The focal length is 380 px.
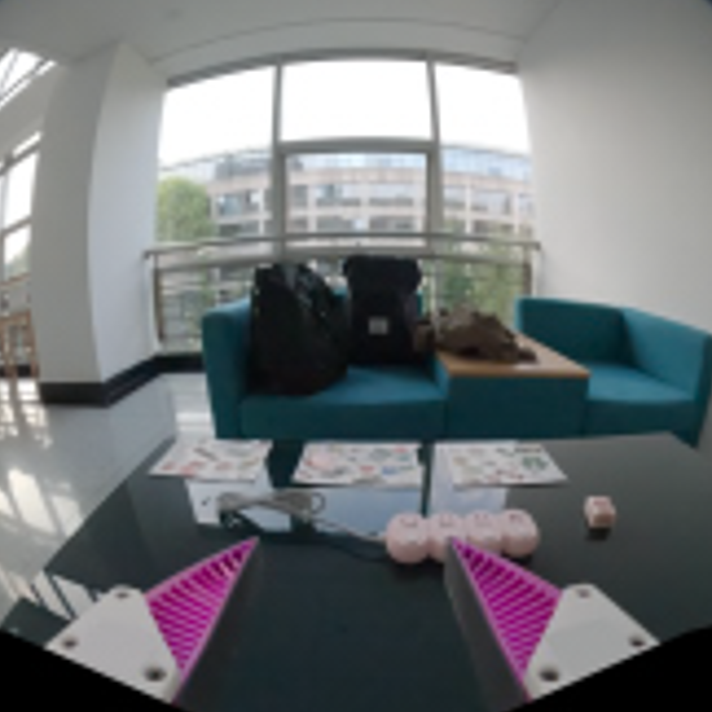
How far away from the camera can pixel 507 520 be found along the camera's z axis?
1.422 feet

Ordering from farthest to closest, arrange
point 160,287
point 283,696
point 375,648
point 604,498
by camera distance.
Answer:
point 160,287
point 604,498
point 375,648
point 283,696

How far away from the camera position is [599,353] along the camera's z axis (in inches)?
63.79

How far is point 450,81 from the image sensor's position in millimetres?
2684

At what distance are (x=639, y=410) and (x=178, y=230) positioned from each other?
3.620 metres

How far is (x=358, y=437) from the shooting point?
3.510 ft

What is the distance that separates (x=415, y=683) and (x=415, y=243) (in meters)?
3.084

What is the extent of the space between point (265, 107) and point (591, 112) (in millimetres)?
2652

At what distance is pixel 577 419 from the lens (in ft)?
3.420

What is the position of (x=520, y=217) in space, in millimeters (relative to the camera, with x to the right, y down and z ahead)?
(1398, -1210, 2925)

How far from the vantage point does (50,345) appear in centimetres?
232.7

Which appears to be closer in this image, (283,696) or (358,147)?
(283,696)

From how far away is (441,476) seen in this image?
1.989 ft

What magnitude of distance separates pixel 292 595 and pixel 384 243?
9.771 ft

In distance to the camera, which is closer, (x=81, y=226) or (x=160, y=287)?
(x=81, y=226)

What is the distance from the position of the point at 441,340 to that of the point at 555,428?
1.479 ft

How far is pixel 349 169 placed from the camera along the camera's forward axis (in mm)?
3025

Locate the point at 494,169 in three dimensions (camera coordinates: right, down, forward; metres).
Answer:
(1.174, -1.621, 2.856)

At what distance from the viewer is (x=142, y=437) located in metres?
1.901

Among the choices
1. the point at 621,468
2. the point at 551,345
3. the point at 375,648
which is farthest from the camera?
the point at 551,345

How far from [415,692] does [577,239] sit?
2.625 metres

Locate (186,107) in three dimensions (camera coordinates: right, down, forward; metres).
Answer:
(-1.601, -2.475, 2.865)

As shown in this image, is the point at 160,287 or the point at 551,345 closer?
the point at 551,345
